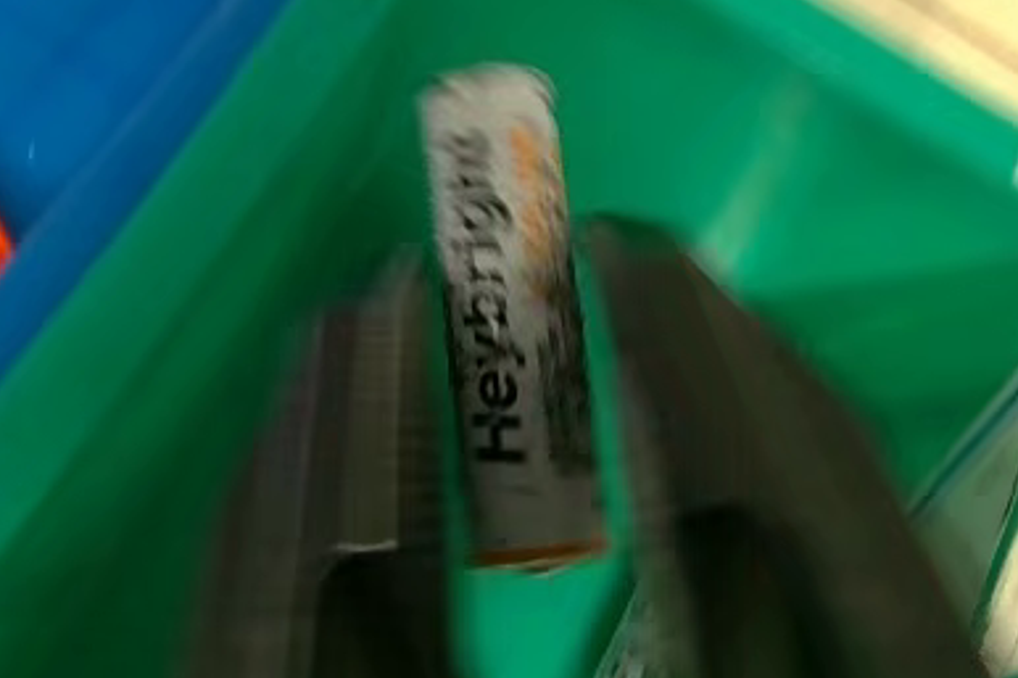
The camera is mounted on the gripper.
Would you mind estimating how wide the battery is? The battery: about 13 mm.
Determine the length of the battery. It measures roughly 52 mm.
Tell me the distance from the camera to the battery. Estimated at 102 mm.
